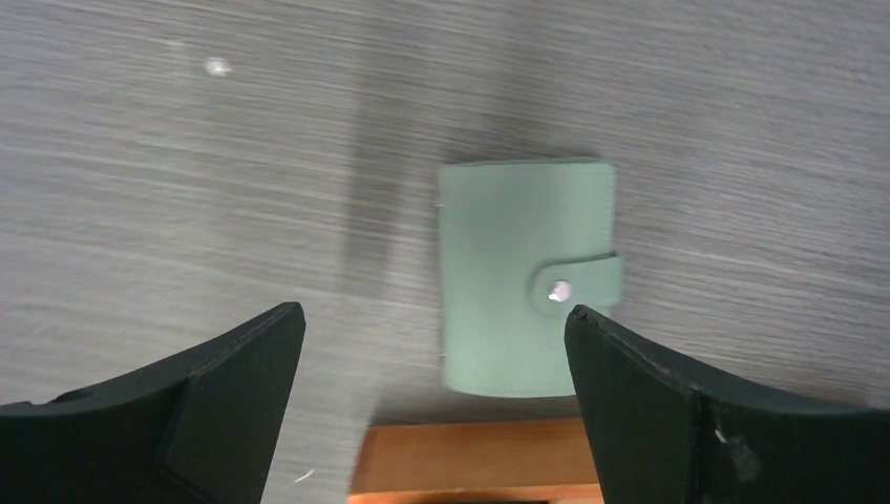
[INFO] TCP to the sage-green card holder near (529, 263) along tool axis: 0.041 m
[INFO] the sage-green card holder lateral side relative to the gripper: right
